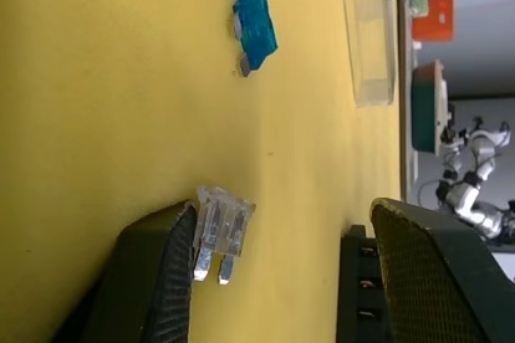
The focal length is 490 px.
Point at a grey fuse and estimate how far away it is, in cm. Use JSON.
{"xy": [223, 230], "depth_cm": 10.5}
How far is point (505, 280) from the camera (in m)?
0.062
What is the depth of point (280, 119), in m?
0.149
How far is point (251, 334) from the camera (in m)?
0.127
